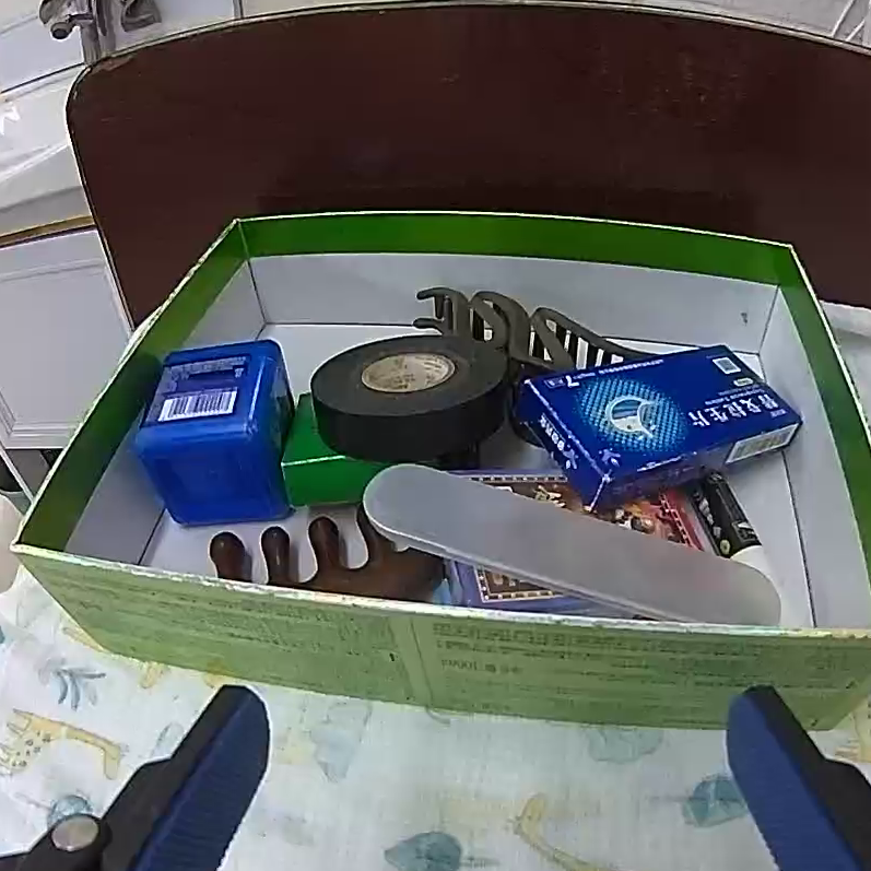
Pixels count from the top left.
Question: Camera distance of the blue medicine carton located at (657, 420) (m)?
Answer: 0.256 meters.

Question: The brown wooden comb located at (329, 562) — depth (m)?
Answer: 0.246 meters.

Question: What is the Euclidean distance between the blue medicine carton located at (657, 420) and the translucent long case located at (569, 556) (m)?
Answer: 0.085 meters.

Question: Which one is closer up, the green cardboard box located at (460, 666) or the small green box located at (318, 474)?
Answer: The green cardboard box.

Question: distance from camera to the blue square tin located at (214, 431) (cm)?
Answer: 22.7 centimeters.

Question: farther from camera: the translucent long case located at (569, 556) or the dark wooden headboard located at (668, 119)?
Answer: The dark wooden headboard.

